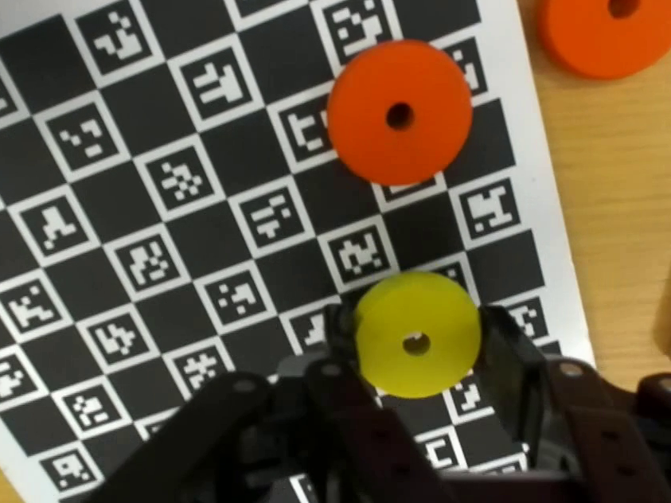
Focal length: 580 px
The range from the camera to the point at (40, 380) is 18.4 centimetres.
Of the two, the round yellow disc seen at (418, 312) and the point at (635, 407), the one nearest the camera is the point at (635, 407).
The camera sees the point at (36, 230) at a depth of 16.7 centimetres.
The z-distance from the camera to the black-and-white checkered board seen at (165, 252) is 17.2 centimetres.
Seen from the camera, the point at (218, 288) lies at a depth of 17.6 centimetres.
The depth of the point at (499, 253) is 17.7 centimetres.
